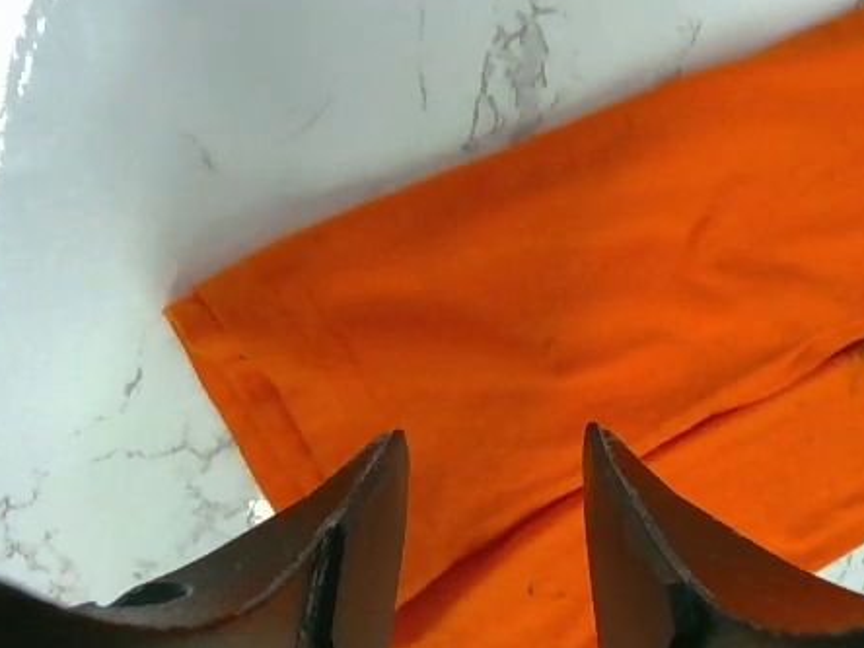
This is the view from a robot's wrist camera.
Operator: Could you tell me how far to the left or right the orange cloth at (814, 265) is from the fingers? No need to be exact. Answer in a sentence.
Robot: I'd say 10 centimeters to the right.
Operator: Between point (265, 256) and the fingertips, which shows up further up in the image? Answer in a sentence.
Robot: Point (265, 256) is further up in the image.
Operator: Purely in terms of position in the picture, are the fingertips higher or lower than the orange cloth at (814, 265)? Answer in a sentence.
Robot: The fingertips are lower in the picture.
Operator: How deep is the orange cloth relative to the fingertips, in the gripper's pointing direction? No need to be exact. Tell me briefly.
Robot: Looks like 9 centimeters.
